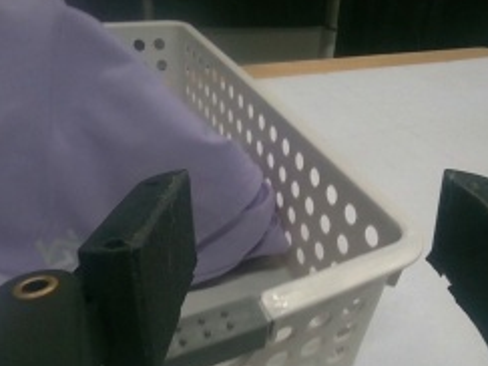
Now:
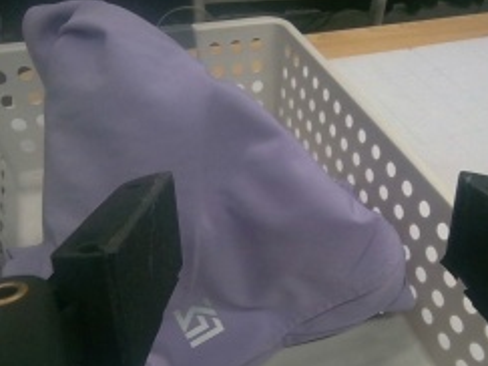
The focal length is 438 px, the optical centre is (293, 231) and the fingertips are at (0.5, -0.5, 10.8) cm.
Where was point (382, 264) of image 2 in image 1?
[240, 190]
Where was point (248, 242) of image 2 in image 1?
[105, 159]
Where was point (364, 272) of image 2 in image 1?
[222, 198]
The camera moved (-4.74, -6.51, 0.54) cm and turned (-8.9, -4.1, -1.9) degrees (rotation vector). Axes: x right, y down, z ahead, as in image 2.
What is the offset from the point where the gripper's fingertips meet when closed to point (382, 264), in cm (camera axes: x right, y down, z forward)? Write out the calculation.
In image 1: (240, 190)
Lens distortion: small
With the camera's turn undone = (240, 190) rotated by (8.9, 4.1, 1.9) degrees = (273, 119)
Shift in y = 119 - 264 = -145 px
Pixels from centre = 119 - 231 = -112 px
Depth = (focal length * move down - pixels from centre * move ahead) / shift = (438 * (-6.51) - (-112) * 0.54) / (-145) = (-2851.38 - (-60.48)) / (-145) = -2790.9 / (-145) = 19.2 cm
Right of the camera = (x - centre x) * depth / focal length = (382 - 293) * 19.2 / 438 = 3.9 cm
Down from the camera = (y - centre y) * depth / focal length = (264 - 231) * 19.2 / 438 = 1.4 cm
Offset = (right, down, depth) - fingertips = (3.9, 1.4, 19.2) - (0.5, -0.5, 10.8) = (3.4, 1.9, 8.4) cm
If I closed now, would that point be between the fingertips? no
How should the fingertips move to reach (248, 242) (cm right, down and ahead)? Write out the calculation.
In image 1: (105, 159)
Lens distortion: small
With the camera's turn undone = (105, 159) rotated by (8.9, 4.1, 1.9) degrees = (138, 84)
Shift in y = 84 - 242 = -158 px
Pixels from centre = 84 - 231 = -147 px
Depth = (focal length * move down - pixels from centre * move ahead) / shift = (438 * (-6.51) - (-147) * 0.54) / (-158) = (-2851.38 - (-79.38)) / (-158) = -2772 / (-158) = 17.5 cm
Right of the camera = (x - centre x) * depth / focal length = (248 - 293) * 17.5 / 438 = -1.8 cm
Down from the camera = (y - centre y) * depth / focal length = (242 - 231) * 17.5 / 438 = 0.4 cm
Offset = (right, down, depth) - fingertips = (-1.8, 0.4, 17.5) - (0.5, -0.5, 10.8) = (-2.3, 0.9, 6.7) cm
If I closed now, would that point be between the fingertips? no
